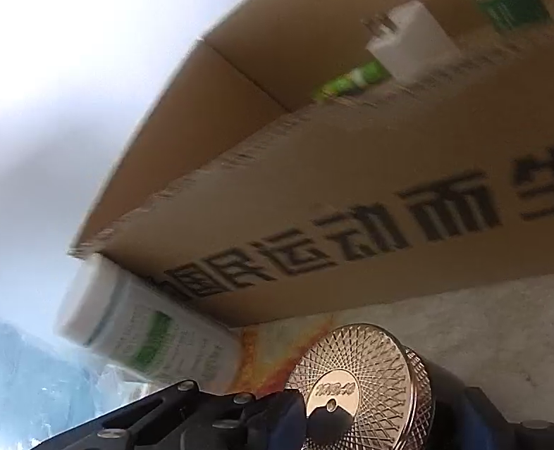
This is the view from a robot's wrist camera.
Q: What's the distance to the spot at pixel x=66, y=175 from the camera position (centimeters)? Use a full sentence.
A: The spot at pixel x=66, y=175 appears at a camera distance of 89.4 cm.
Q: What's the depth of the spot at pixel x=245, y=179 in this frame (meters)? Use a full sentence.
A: Looking through the camera, the spot at pixel x=245, y=179 is about 0.183 m away.
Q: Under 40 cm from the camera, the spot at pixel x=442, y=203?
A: Yes.
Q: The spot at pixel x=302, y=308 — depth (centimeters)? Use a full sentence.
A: The camera sees the spot at pixel x=302, y=308 at a depth of 27.3 cm.
